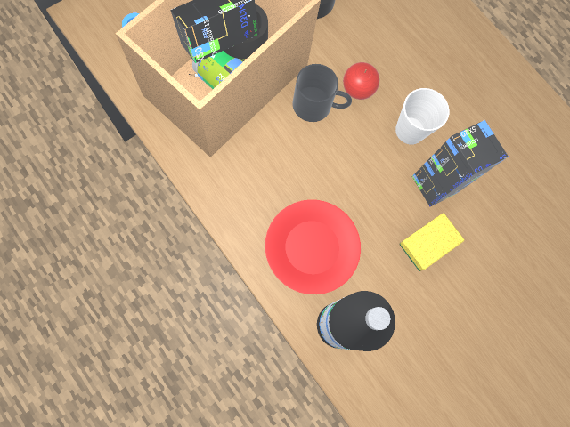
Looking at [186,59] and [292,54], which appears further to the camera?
[186,59]

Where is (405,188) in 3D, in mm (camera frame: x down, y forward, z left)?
(-53, 1039, -252)

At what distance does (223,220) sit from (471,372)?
1.855 feet

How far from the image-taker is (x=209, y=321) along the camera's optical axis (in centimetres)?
166.3

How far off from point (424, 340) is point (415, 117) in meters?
0.466

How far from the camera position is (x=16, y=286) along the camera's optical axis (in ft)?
5.418

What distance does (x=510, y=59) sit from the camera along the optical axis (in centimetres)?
113.3

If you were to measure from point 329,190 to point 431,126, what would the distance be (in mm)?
251

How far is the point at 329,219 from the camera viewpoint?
1.002 meters

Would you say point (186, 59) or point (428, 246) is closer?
point (428, 246)

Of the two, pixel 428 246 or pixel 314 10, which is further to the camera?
pixel 428 246

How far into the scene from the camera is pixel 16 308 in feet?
5.361

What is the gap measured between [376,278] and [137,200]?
1049 millimetres

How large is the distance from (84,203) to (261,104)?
38.25 inches

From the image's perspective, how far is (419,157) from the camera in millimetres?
1058

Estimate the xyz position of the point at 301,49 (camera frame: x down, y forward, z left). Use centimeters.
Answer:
(-32.7, 99.0, -3.3)

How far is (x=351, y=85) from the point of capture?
1.030 meters

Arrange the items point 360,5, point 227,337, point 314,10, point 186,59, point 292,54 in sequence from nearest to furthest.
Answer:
point 314,10 → point 292,54 → point 186,59 → point 360,5 → point 227,337

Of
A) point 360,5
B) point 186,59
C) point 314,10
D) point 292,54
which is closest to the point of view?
point 314,10

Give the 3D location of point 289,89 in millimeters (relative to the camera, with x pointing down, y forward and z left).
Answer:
(-269, 1078, -9)

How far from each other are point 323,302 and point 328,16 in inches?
25.33

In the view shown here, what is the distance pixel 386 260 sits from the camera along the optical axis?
99.8 centimetres

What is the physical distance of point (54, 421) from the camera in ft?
5.112
